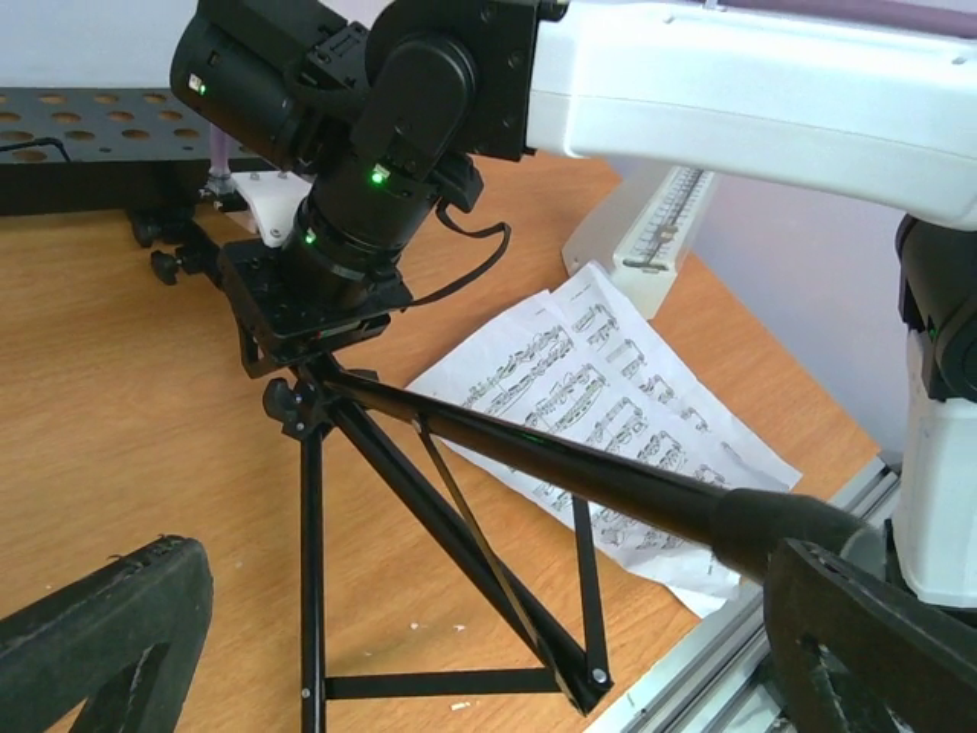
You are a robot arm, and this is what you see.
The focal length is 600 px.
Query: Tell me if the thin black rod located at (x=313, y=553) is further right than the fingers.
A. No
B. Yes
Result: A. No
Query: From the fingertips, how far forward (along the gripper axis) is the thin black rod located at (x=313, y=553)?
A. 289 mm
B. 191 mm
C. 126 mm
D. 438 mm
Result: B. 191 mm
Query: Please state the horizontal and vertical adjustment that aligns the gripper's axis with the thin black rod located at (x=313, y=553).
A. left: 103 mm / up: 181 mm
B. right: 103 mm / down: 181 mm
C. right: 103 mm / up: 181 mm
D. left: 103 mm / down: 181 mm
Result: D. left: 103 mm / down: 181 mm
